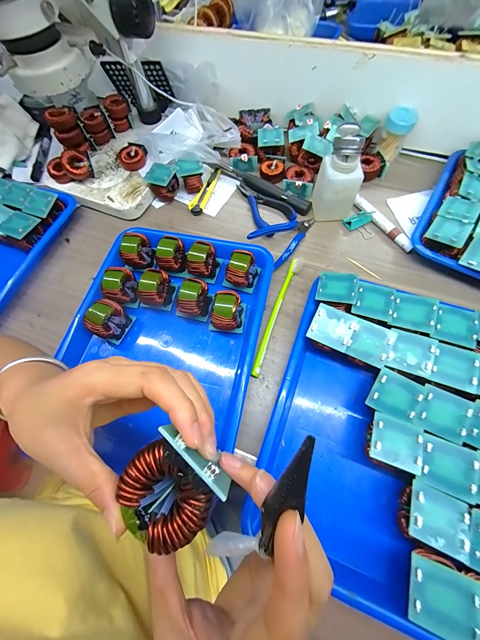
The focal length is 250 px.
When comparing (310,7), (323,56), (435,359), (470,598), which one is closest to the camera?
(470,598)

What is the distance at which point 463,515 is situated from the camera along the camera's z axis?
0.730 ft

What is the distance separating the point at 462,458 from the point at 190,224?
465mm

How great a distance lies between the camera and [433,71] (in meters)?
0.376

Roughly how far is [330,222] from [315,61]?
26.4cm

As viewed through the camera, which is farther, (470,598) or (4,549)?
(470,598)

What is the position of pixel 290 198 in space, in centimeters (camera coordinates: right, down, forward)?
(8.5, -20.6, 42.4)

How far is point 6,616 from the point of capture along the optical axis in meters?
0.149

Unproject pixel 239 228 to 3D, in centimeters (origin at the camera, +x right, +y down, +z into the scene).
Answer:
(0.0, -15.7, 43.0)

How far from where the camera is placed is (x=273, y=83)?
1.496 ft

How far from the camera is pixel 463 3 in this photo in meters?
0.562

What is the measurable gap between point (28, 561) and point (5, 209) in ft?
1.545

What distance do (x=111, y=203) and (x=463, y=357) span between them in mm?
541

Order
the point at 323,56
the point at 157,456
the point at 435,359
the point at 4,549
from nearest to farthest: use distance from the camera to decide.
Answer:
the point at 157,456, the point at 4,549, the point at 435,359, the point at 323,56

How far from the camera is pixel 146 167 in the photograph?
443 mm

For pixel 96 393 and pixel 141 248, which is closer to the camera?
pixel 96 393

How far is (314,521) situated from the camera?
0.264 metres

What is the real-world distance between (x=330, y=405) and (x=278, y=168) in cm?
40.4

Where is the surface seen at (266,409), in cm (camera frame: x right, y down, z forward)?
(3.2, 11.0, 30.9)

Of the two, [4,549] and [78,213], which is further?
[78,213]

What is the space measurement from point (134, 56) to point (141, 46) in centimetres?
1.7

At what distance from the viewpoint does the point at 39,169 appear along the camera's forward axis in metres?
0.492

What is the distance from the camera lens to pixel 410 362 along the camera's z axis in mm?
277
